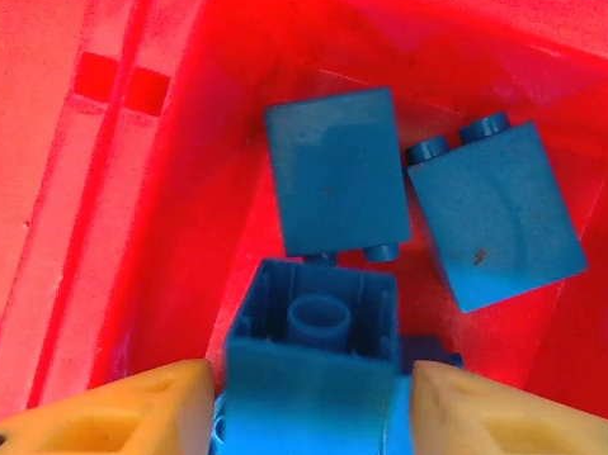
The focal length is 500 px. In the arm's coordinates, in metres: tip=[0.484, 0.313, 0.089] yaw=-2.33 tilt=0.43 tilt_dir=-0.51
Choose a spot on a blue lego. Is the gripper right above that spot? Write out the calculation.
Blue lego: at (310, 352)
Spot straight below the gripper: (312, 384)
Gap right in the image: about 0.001 m
Gap up in the image: about 0.008 m
Image right, in the arm's axes = (cos(yaw), sin(yaw)) = (cos(-2.33), sin(-2.33)) = (-0.688, -0.725)
Image up, in the arm's axes = (-sin(yaw), cos(yaw)) = (0.725, -0.688)
Move = gap right * image right + gap up * image up = 0.001 * (-0.688, -0.725) + 0.008 * (0.725, -0.688) = (0.005, -0.006) m
Goal = tip + move = (0.484, 0.313) + (0.005, -0.006) = (0.489, 0.307) m
Length of the move = sqrt(0.005^2 + (-0.006)^2) = 0.008 m
Lined up (within 0.02 m)? 0.008 < 0.02, so yes
